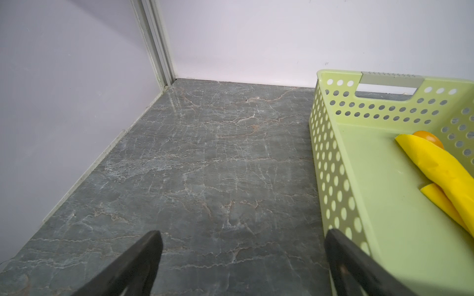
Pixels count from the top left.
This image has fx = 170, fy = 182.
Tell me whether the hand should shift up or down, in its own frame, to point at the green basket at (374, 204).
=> Down
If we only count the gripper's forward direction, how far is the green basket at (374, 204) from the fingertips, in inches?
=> 3.1 inches
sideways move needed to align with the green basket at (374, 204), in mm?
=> Right by 156 millimetres
